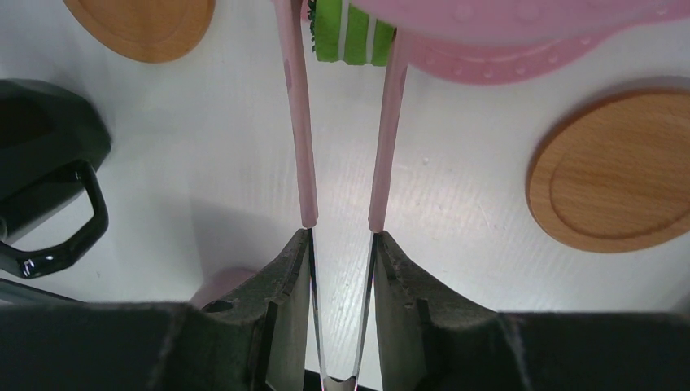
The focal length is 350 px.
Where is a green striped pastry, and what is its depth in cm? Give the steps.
Position in the image: (351, 37)
Endpoints: (311, 31), (393, 34)
Apparent size = sqrt((393 - 311)^2 + (34 - 31)^2) = 82 px
Physical size: about 2.5 cm
Distance from the camera = focal length * physical size / apparent size = 350 * 2.5 / 82 = 10.7 cm
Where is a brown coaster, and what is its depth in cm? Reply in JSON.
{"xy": [609, 174], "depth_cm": 17.2}
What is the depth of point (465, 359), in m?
0.043
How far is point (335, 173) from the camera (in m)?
0.209
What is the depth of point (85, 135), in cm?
20.7
